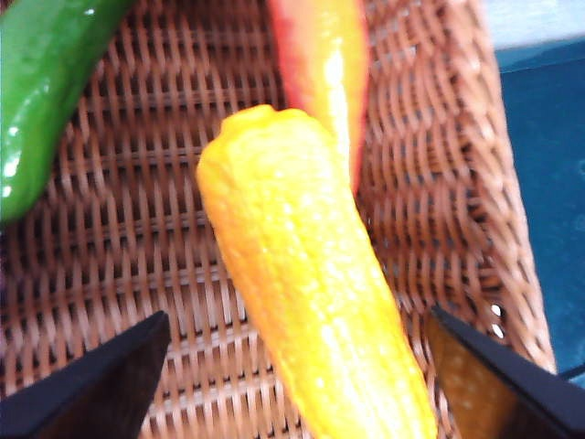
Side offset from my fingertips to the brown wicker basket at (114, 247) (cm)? left 6.8 cm
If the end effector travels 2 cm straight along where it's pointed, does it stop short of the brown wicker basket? yes
